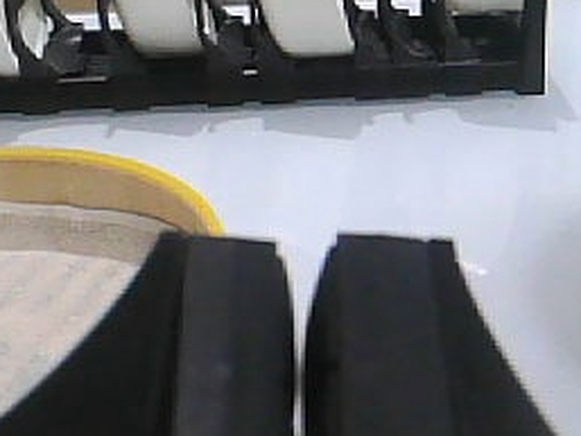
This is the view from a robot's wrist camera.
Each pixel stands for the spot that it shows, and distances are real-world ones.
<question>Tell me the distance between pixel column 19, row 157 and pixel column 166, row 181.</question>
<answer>Approximately 7.9cm.</answer>
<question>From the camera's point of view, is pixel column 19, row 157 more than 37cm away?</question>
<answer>Yep.</answer>
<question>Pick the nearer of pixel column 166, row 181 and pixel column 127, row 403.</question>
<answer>Pixel column 127, row 403.</answer>
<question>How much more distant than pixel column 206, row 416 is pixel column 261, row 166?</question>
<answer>Approximately 53.9cm.</answer>
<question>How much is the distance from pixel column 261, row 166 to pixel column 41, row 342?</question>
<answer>Approximately 21.4cm.</answer>
